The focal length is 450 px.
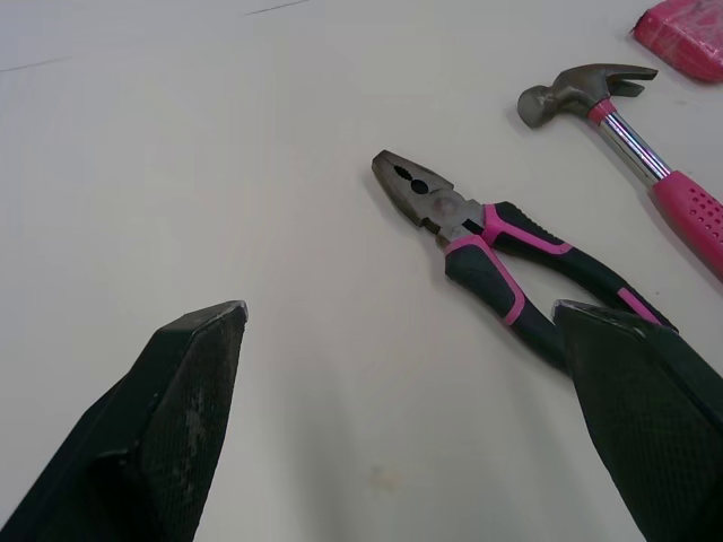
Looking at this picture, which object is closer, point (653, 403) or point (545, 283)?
point (653, 403)

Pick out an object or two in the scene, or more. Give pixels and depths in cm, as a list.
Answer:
- pliers (497, 242): 20.8 cm

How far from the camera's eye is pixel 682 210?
0.21m

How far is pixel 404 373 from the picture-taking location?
0.19 meters

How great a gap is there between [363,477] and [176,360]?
0.13m

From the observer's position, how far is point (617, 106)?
252mm

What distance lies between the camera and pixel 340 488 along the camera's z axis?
0.17 metres

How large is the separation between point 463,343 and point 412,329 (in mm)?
24

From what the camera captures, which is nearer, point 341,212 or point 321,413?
point 321,413

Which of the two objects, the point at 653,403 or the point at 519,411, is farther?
the point at 519,411

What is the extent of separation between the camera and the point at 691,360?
66mm

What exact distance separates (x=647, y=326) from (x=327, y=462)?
13.8cm

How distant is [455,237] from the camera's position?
8.13 inches

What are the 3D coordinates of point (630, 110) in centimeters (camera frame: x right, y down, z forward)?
(15.2, -9.3, 25.2)

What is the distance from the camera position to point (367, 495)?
0.17 meters

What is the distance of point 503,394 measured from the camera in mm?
191

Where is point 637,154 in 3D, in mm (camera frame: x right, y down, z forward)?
(144, -62, 232)
